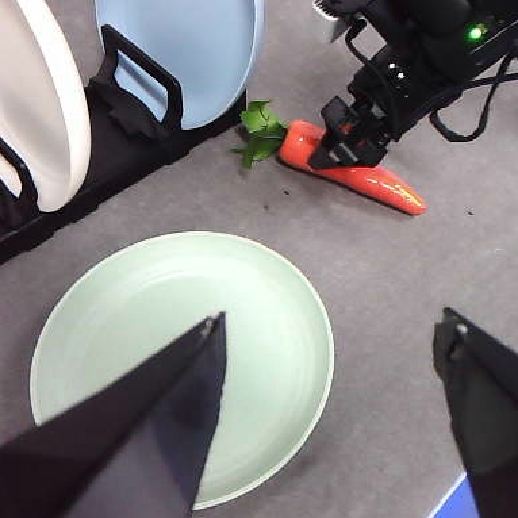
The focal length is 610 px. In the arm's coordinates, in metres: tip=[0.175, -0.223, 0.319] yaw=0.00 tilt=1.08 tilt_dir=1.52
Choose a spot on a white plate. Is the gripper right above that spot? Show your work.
White plate: at (0, 46)
Going straight down, the gripper lands: below the image
Gap right in the image: about -0.235 m
Gap up in the image: about 0.339 m
Image right, in the arm's axes = (cos(yaw), sin(yaw)) = (cos(0.00), sin(0.00)) = (1.000, 0.000)
Image up, in the arm's axes = (-sin(yaw), cos(yaw)) = (0.000, 1.000)
Move = gap right * image right + gap up * image up = -0.235 * (1.000, 0.000) + 0.339 * (0.000, 1.000) = (-0.235, 0.339) m
New position = tip + move = (0.175, -0.223) + (-0.235, 0.339) = (-0.060, 0.116) m
Length of the move = sqrt((-0.235)^2 + 0.339^2) = 0.412 m
Lined up (within 0.02 m)? 0.412 >= 0.02, so no
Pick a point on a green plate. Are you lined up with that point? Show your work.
Green plate: at (153, 290)
Going straight down, the gripper lands: below the image
Gap right in the image: about -0.112 m
Gap up in the image: about 0.201 m
Image right, in the arm's axes = (cos(yaw), sin(yaw)) = (cos(0.00), sin(0.00)) = (1.000, 0.000)
Image up, in the arm's axes = (-sin(yaw), cos(yaw)) = (0.000, 1.000)
Move = gap right * image right + gap up * image up = -0.112 * (1.000, 0.000) + 0.201 * (0.000, 1.000) = (-0.112, 0.201) m
New position = tip + move = (0.175, -0.223) + (-0.112, 0.201) = (0.063, -0.022) m
Length of the move = sqrt((-0.112)^2 + 0.201^2) = 0.230 m
Lined up (within 0.02 m)? 0.230 >= 0.02, so no
